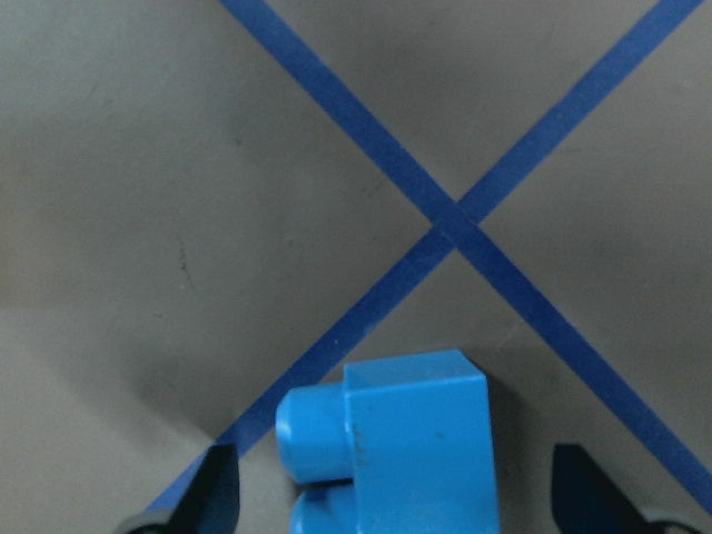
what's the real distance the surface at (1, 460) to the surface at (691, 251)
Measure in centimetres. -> 23.3 centimetres
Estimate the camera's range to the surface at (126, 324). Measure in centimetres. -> 16.2 centimetres
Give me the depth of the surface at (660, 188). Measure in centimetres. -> 16.7 centimetres
